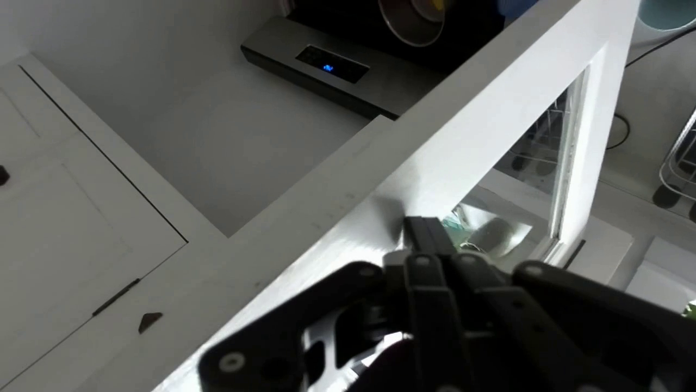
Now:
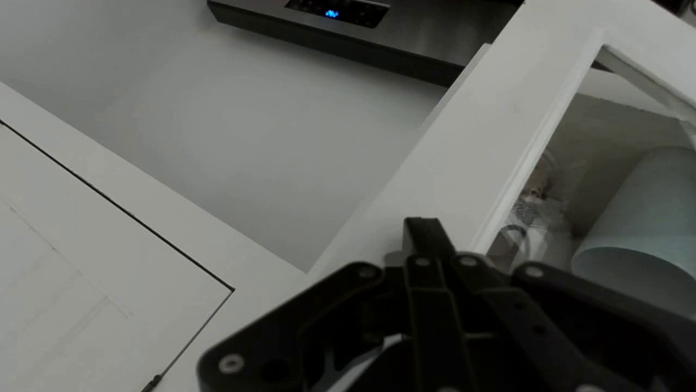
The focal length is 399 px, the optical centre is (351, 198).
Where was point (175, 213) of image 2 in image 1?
[167, 197]
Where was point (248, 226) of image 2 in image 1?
[238, 222]
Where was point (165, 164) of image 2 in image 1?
[187, 167]
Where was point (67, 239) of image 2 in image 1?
[105, 204]
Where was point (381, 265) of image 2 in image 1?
moved
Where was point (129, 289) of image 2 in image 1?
[133, 235]
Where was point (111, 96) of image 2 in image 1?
[157, 110]
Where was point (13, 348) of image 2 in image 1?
[66, 258]
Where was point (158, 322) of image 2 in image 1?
[144, 253]
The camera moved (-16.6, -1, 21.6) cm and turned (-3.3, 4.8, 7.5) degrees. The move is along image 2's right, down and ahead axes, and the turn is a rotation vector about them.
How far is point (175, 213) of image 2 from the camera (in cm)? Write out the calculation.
Match in image 1: (167, 197)
Lens distortion: small
Corrected for the turn = (167, 197) rotated by (3.3, -4.8, -7.5) degrees = (125, 201)
Parallax in x = 125 - 175 = -50 px
Pixels from centre = 125 - 351 = -226 px
Depth = (focal length * move right - pixels from centre * move ahead) / parallax = (399 * (-16.6) - (-226) * 21.6) / (-50) = (-6623.4 - (-4881.6)) / (-50) = -1741.8 / (-50) = 34.8 cm
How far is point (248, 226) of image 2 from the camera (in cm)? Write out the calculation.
Match in image 1: (238, 222)
Lens distortion: small
Corrected for the turn = (238, 222) rotated by (3.3, -4.8, -7.5) degrees = (204, 217)
Parallax in x = 204 - 248 = -44 px
Pixels from centre = 204 - 351 = -147 px
Depth = (focal length * move right - pixels from centre * move ahead) / parallax = (399 * (-16.6) - (-147) * 21.6) / (-44) = (-6623.4 - (-3175.2)) / (-44) = -3448.2 / (-44) = 78.4 cm
